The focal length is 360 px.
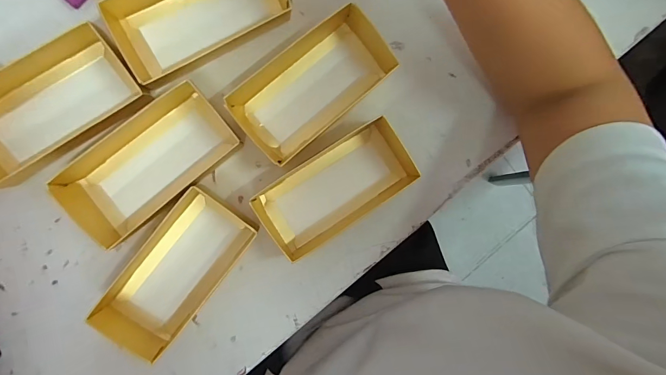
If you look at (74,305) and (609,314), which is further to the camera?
(74,305)

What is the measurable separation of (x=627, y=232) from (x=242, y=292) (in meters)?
0.253

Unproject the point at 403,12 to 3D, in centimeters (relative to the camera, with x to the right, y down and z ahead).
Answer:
(5.6, -14.0, 29.2)

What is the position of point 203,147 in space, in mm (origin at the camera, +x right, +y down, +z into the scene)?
(-99, -31, 280)

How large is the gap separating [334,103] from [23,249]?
252 mm

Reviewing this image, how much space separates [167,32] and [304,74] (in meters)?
0.106

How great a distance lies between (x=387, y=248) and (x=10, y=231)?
0.280 m

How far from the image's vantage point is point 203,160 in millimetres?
280

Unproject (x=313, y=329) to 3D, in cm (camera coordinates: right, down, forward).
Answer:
(-2.0, 14.7, 37.9)

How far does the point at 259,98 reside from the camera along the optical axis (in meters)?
0.282

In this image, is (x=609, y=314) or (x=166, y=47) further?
(x=166, y=47)

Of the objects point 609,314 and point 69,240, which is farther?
point 69,240

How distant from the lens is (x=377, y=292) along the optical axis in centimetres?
40.3

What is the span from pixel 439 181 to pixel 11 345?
1.142 feet

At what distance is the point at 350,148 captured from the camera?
291 mm

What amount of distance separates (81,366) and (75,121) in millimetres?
184

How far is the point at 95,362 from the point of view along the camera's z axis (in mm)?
277

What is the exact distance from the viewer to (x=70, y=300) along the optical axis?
0.884 feet

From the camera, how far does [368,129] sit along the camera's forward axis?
0.293 m

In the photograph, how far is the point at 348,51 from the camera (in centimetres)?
28.5

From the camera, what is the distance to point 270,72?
0.879 ft
